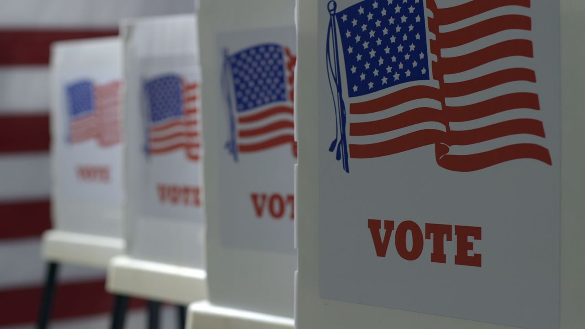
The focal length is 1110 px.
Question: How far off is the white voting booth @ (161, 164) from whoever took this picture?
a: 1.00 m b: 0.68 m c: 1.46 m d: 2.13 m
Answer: d

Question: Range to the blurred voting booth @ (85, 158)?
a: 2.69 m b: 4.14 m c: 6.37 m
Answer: a

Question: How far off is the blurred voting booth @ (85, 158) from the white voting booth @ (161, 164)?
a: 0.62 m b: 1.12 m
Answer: a

